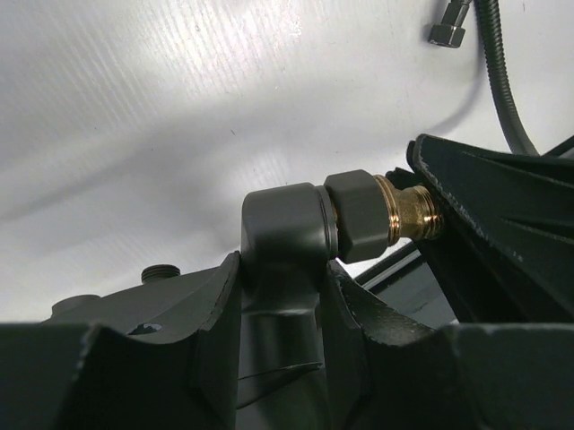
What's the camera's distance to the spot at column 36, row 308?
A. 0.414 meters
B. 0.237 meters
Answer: B
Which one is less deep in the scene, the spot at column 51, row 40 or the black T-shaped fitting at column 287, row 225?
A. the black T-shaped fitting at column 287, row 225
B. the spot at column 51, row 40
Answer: A
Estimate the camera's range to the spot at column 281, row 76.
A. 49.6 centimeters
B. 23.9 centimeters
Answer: B
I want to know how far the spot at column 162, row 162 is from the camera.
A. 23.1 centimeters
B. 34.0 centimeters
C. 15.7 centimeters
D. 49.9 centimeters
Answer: A
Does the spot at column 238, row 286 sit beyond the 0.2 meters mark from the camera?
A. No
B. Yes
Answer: A
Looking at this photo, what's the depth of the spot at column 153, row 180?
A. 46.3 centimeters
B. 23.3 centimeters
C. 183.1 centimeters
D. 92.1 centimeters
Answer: B
